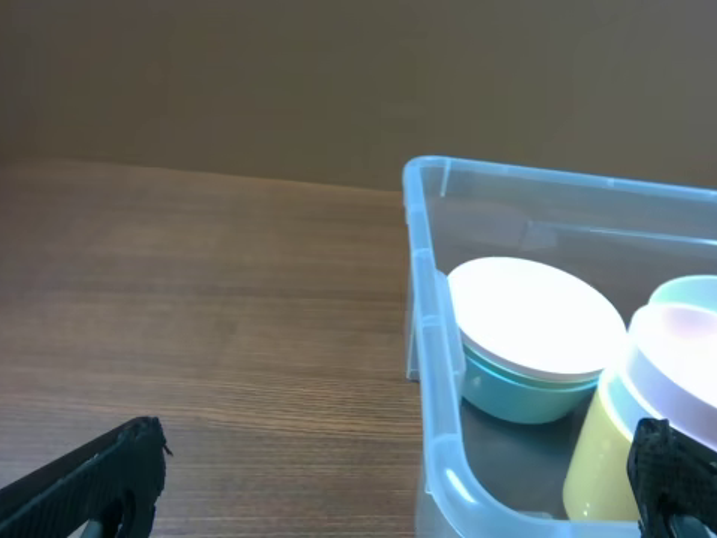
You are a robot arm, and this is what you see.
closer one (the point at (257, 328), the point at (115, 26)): point at (257, 328)
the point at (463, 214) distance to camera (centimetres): 34.8
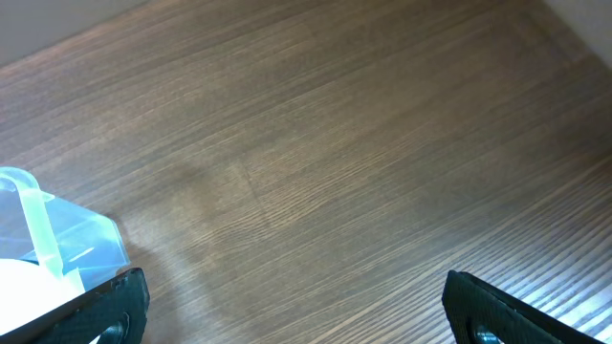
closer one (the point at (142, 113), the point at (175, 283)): point at (175, 283)
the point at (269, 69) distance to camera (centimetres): 41.8
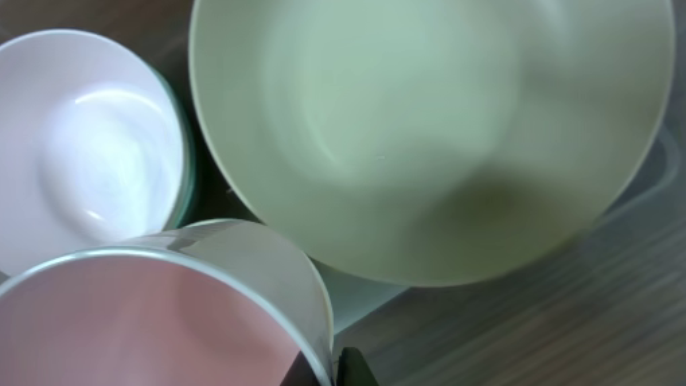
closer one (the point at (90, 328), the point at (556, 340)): point at (90, 328)
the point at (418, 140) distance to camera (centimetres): 23.5
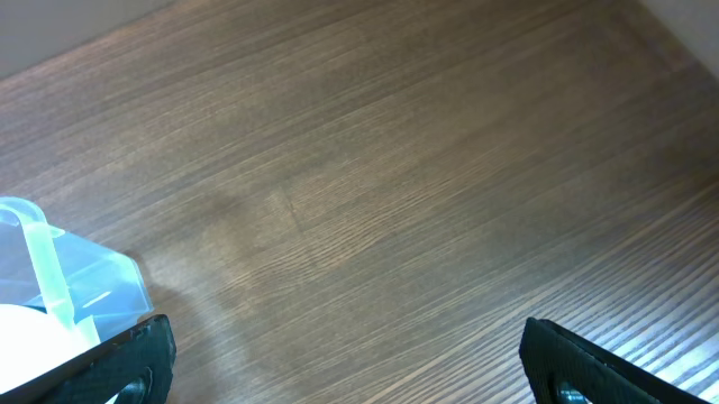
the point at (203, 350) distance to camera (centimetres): 34.4
